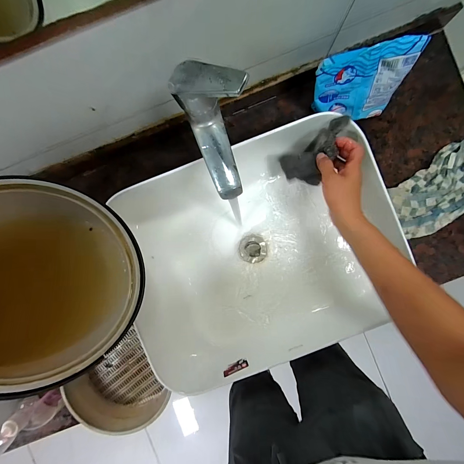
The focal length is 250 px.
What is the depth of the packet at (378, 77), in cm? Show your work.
Edge pixels: (316, 69), (431, 38)
Physical size ≈ 22.1 cm
Size in the image = √((431 - 316)² + (69 - 38)²) = 119 px
Distance = focal length × physical size / size in the image = 250 × 22.1 / 119 = 46.4 cm
